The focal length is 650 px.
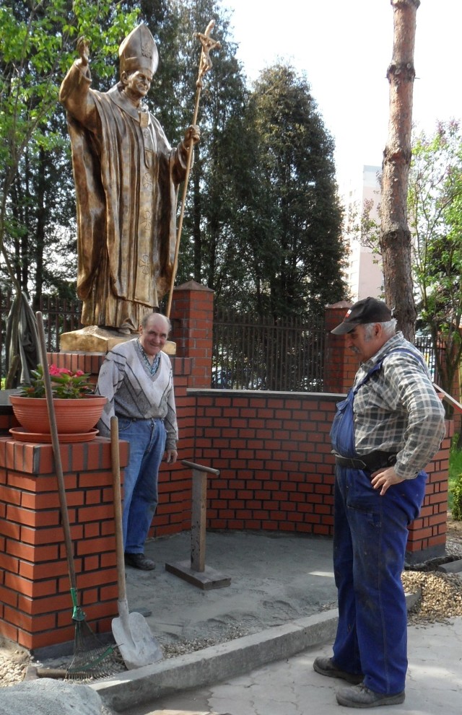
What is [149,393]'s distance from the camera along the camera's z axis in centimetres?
410

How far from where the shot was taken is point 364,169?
52031 millimetres

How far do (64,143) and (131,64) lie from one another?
8.71 m

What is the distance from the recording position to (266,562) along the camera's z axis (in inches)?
190

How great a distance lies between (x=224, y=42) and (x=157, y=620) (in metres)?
21.2

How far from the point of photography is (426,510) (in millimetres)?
4863

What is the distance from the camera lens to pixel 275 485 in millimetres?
5648

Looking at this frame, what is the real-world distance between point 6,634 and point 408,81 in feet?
19.9

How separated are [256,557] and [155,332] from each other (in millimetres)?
2021

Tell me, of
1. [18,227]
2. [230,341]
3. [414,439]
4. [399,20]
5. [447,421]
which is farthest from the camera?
[18,227]

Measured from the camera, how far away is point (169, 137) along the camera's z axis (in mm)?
18734

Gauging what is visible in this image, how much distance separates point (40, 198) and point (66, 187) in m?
0.80

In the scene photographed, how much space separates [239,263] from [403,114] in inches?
575

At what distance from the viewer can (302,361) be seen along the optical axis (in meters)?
11.0

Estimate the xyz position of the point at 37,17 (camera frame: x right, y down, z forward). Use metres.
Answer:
(-5.06, -8.87, 16.92)

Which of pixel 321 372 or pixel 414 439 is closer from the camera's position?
pixel 414 439

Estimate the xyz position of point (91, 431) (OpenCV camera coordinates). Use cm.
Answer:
(-73, 39, 338)

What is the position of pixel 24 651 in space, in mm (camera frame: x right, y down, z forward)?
(-971, 1380, 3047)

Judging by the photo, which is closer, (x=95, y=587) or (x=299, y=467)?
(x=95, y=587)

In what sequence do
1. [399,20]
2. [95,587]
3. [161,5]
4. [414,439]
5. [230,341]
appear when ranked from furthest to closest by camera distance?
1. [161,5]
2. [230,341]
3. [399,20]
4. [95,587]
5. [414,439]

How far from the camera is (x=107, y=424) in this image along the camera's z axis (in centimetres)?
379

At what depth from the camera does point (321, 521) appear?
559cm
